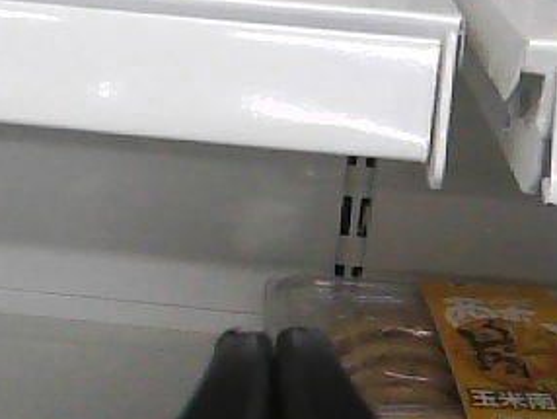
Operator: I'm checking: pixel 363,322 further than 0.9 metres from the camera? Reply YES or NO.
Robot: NO
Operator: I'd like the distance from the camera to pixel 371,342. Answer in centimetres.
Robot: 49.5 centimetres
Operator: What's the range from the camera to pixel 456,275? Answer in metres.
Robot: 0.626 metres
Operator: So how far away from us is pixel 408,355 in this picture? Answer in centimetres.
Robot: 48.2 centimetres
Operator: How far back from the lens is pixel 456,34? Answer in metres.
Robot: 0.222 metres
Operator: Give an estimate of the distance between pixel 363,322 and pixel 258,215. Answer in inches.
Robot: 5.3 inches
